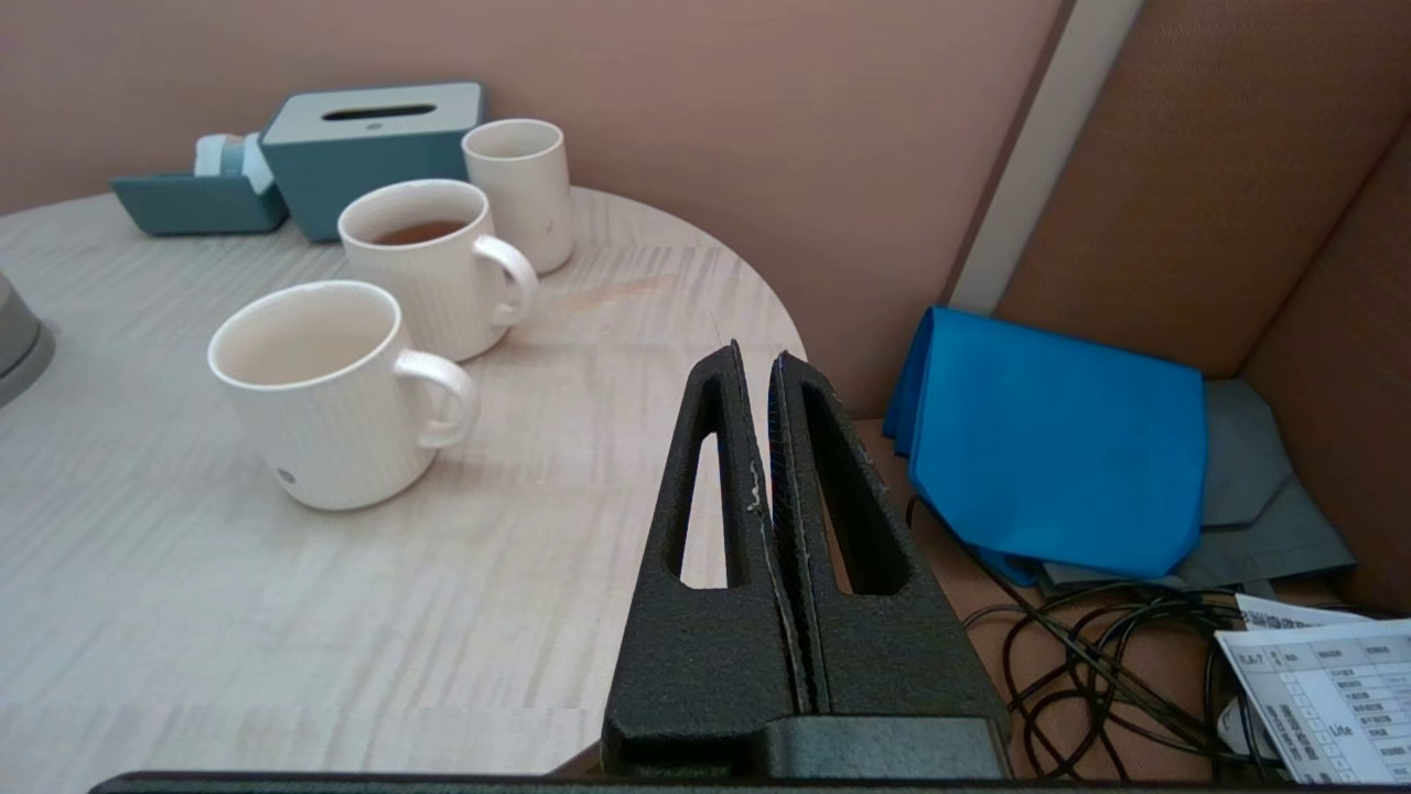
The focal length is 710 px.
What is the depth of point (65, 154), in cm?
70.7
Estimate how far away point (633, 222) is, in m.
0.654
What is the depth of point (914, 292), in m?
0.858
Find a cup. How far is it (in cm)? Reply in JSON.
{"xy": [330, 397], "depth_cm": 34.3}
